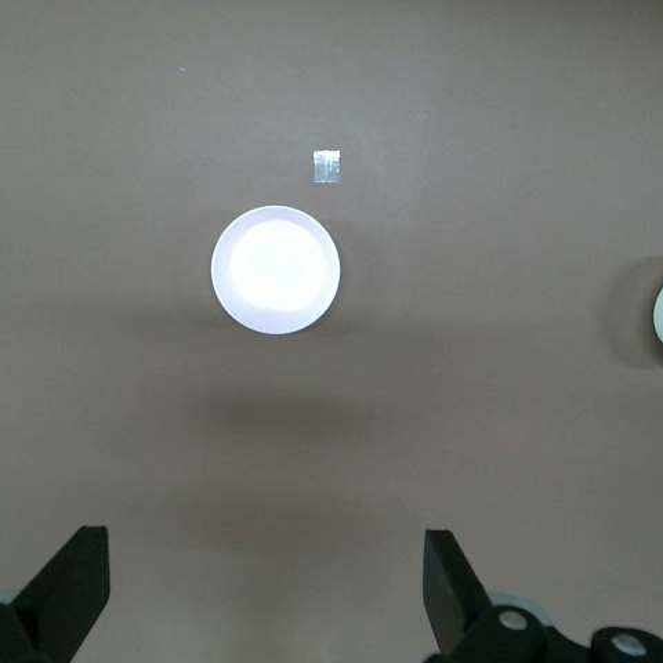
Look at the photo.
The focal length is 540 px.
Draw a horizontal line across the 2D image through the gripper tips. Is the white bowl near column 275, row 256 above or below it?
above
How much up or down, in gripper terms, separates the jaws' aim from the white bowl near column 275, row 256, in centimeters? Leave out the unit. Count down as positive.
-11.0
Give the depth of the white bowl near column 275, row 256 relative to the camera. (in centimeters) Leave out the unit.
53.2
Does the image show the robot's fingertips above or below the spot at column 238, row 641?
above
